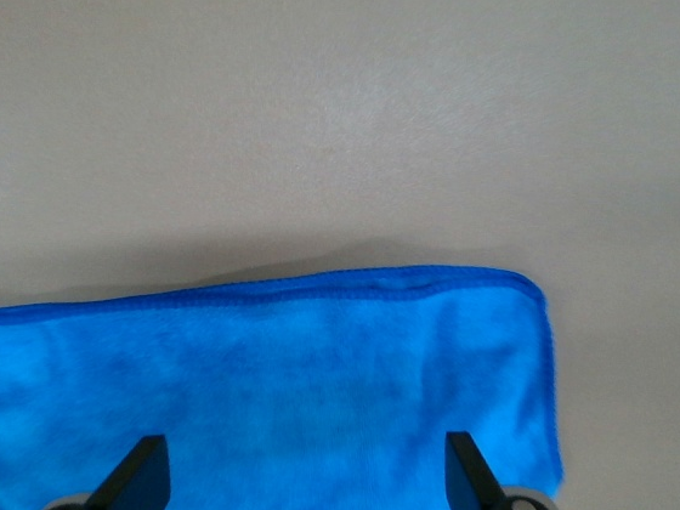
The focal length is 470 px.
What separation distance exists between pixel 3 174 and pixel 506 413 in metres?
0.27

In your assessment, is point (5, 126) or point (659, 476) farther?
point (659, 476)

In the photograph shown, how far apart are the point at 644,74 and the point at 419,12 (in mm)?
111

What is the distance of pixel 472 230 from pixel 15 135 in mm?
218

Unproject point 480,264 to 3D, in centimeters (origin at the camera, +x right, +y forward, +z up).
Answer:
(6.9, 23.2, -0.5)

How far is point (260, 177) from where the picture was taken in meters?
0.22

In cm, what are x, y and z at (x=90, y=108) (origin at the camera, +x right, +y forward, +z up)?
(-11.4, 21.5, 6.7)

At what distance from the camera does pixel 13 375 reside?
22.2cm

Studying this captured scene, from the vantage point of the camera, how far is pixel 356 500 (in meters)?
0.23

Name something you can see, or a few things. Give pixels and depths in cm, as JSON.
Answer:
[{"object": "towel", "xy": [264, 391], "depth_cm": 22.7}]

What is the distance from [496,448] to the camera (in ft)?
0.77

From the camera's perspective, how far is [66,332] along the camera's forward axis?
219mm

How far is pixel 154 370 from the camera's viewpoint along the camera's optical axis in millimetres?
224

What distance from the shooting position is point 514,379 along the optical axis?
0.23 m

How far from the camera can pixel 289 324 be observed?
0.730ft

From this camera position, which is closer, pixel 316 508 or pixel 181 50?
pixel 181 50

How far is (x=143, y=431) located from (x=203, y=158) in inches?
5.38
